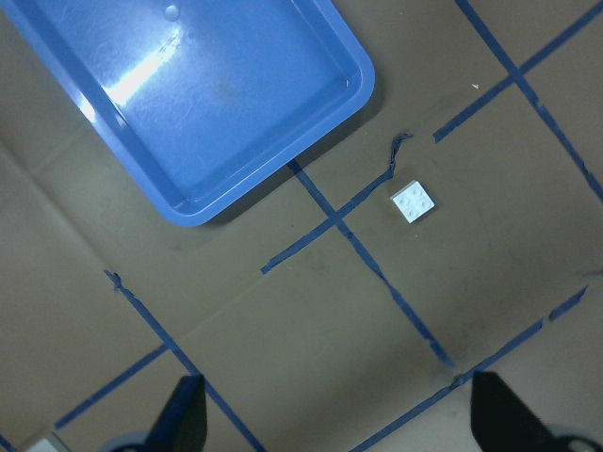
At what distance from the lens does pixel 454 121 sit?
46.3 centimetres

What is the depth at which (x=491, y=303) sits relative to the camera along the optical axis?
1.607 feet

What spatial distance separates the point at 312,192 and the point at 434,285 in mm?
172

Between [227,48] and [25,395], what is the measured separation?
47.3 cm

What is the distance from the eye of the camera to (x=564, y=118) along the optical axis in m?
0.458

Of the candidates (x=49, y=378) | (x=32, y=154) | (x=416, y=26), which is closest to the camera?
(x=416, y=26)

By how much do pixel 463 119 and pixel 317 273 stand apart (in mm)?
227

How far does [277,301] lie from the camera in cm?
49.8

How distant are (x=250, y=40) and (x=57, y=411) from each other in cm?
48.8

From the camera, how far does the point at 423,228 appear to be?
0.480m

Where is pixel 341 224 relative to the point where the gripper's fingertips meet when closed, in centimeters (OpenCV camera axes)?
(3.0, -5.9, 32.3)

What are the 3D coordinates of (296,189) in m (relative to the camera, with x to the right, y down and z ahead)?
(-0.008, -0.040, 0.479)

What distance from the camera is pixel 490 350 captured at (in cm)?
49.8

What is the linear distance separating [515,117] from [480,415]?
40.2 centimetres

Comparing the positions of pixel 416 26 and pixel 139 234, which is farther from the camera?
pixel 139 234

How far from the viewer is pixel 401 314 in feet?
1.625

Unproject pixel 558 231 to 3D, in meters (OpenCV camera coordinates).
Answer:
(0.277, 0.006, 0.476)

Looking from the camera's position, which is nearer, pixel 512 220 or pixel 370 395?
pixel 512 220

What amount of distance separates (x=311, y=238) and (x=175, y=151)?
0.176 m

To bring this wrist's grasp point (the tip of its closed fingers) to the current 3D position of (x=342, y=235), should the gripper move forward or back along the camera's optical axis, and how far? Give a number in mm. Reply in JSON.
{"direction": "forward", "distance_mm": 325}

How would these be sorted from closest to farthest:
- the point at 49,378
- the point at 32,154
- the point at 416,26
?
1. the point at 416,26
2. the point at 32,154
3. the point at 49,378

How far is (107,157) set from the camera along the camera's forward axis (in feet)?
1.581

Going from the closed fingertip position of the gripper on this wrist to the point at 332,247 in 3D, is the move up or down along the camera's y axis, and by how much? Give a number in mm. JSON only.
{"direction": "up", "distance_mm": 34}

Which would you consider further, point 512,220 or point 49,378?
point 49,378

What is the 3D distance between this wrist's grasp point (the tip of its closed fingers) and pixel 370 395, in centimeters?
38.3

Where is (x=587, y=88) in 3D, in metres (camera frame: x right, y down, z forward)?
(0.295, -0.144, 0.453)

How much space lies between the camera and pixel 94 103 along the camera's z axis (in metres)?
0.450
